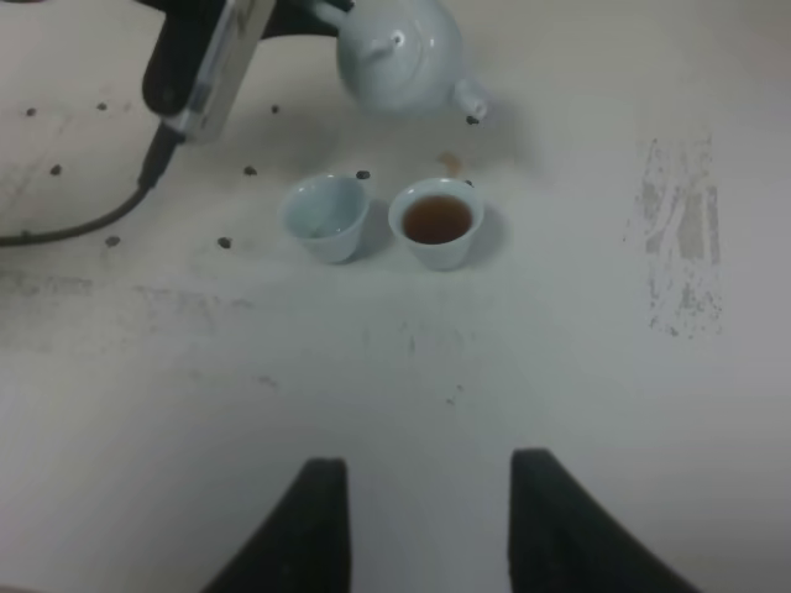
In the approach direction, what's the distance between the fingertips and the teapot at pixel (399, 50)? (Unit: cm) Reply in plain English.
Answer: Moving straight along its axis, the tool tip reaches the level of the teapot at pixel (399, 50) after 33.0 centimeters.
